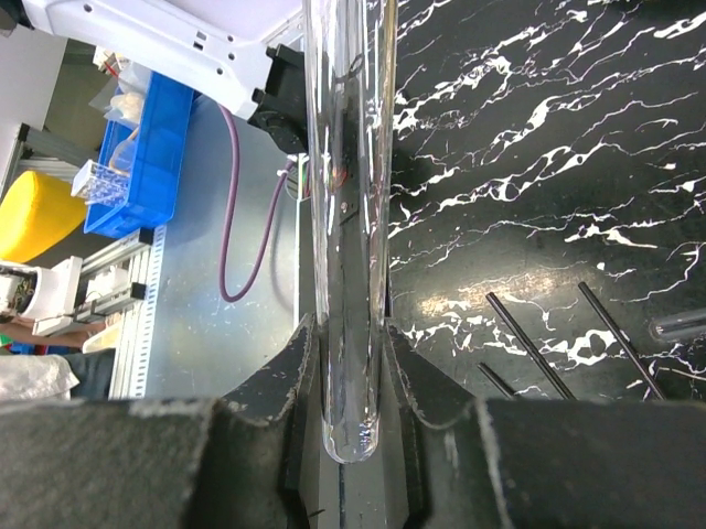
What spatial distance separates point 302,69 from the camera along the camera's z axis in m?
0.429

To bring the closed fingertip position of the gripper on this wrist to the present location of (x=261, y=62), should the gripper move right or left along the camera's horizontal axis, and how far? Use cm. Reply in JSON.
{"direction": "left", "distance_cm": 9.0}

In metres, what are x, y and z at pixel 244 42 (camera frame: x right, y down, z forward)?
(-0.106, -0.214, 0.404)

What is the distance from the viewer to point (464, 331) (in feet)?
1.293

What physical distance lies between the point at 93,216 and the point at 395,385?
35.29 inches

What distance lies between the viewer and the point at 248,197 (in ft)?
2.143

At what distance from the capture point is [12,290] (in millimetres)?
879

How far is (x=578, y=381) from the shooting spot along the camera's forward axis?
1.076 feet

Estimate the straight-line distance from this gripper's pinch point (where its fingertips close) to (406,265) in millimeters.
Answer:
309

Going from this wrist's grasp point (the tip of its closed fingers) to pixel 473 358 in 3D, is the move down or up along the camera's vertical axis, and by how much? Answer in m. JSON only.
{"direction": "down", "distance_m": 0.060}

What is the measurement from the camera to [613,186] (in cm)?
34.9

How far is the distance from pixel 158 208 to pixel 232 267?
231 mm

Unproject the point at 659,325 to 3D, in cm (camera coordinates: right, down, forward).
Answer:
(21.4, 4.0, 30.3)

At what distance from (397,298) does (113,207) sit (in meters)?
0.625

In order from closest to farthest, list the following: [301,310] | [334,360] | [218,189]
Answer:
[334,360]
[301,310]
[218,189]

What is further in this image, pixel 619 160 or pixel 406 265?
pixel 406 265

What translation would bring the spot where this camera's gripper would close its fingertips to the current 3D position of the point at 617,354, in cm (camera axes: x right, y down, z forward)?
(19.4, 4.4, 16.8)

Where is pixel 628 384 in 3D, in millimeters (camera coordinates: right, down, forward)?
(195, 83, 308)

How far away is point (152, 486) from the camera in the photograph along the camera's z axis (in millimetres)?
30

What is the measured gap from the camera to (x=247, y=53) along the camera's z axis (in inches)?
15.92

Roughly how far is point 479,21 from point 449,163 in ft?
0.563

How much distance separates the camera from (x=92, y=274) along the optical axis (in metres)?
0.919

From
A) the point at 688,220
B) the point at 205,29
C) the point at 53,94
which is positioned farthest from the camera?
the point at 53,94

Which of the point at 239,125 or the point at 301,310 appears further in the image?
the point at 239,125

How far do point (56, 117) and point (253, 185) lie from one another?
204.5cm

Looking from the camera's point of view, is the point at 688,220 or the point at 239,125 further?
the point at 239,125

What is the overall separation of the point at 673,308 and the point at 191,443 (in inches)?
14.23
